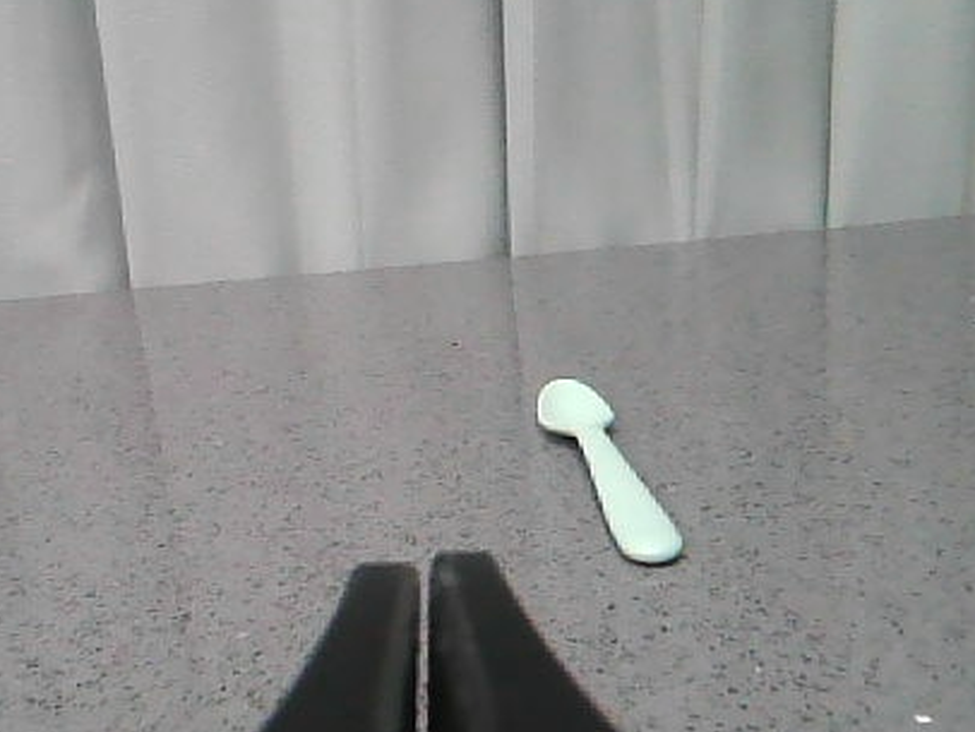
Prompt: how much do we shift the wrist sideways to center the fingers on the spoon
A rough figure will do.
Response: right by 7 cm

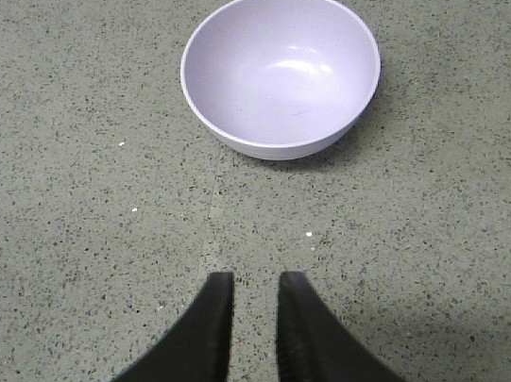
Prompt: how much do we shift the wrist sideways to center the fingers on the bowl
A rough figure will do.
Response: right by 2 cm

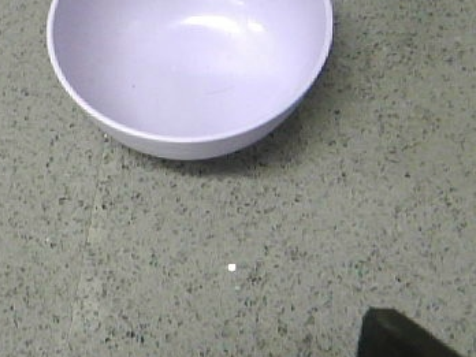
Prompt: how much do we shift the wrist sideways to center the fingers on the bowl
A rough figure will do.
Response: right by 2 cm

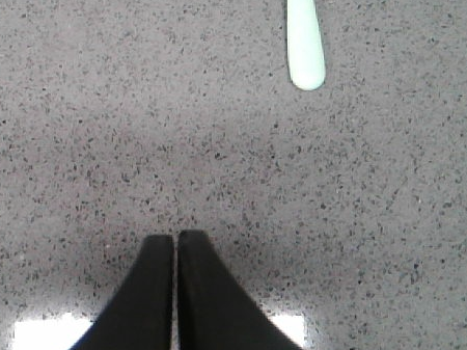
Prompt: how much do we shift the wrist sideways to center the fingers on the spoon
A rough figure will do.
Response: right by 9 cm

